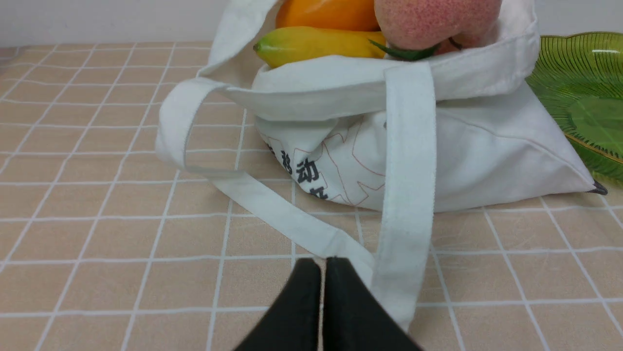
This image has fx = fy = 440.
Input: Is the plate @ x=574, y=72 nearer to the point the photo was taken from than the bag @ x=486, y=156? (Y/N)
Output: N.
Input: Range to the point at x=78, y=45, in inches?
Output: 20.2 in.
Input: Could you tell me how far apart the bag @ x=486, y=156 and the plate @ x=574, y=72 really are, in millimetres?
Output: 273 mm.
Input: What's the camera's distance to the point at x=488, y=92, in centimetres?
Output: 27.0 cm.
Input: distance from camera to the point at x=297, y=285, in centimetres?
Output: 9.7 cm.
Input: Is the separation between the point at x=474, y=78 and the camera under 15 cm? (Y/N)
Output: N.
